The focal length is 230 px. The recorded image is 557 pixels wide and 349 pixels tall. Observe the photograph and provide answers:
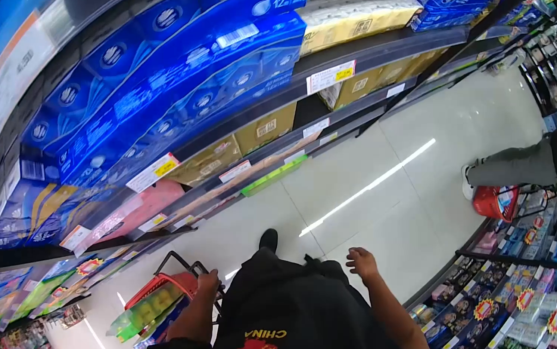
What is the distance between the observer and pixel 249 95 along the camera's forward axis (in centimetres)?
30.4

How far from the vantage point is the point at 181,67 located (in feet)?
0.610

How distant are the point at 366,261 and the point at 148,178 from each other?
537 millimetres

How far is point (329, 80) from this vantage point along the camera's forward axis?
36.7 centimetres

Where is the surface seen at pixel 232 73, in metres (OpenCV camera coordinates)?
(-0.050, -0.105, 0.221)

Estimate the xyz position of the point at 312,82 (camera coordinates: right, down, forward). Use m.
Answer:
(0.053, -0.150, 0.351)

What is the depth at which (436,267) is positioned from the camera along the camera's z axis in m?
1.329

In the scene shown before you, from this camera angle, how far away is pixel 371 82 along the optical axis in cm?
59.6

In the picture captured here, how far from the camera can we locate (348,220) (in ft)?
4.780

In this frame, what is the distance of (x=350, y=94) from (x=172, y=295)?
1202mm

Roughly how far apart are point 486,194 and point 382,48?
170.9cm

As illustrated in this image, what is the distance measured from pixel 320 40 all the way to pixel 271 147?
1.183 ft

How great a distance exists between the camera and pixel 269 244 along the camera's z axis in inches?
51.86

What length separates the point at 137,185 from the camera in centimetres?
32.4

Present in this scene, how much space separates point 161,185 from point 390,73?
0.677 m

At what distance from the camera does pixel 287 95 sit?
35.5cm

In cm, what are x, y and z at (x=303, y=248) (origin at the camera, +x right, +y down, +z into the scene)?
(14.8, 44.4, 134.3)
